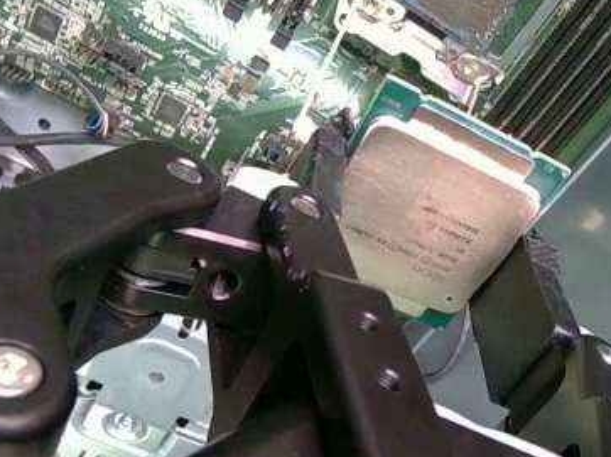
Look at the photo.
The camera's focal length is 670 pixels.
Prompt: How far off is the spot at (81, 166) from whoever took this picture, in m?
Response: Approximately 0.10 m.

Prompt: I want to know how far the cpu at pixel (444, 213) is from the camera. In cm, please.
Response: Approximately 14 cm.

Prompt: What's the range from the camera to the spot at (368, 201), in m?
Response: Approximately 0.14 m.

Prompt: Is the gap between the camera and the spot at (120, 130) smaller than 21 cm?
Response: No.

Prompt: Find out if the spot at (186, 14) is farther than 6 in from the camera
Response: Yes.

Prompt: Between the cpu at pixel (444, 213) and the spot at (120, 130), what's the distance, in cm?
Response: Approximately 20 cm.

